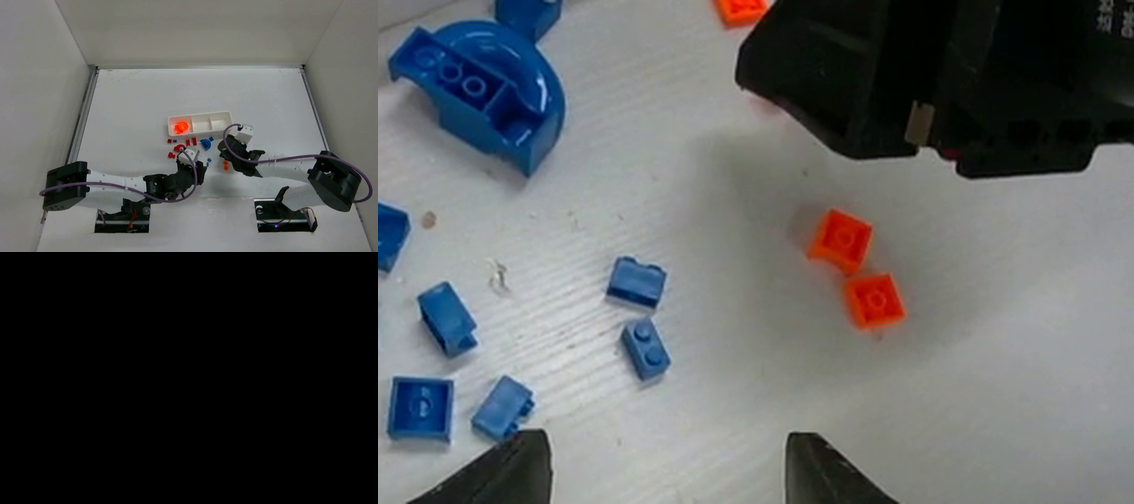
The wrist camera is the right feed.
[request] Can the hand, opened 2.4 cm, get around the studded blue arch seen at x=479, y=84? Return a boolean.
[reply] false
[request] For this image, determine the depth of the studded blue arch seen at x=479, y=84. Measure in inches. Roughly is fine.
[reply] Roughly 9 in.
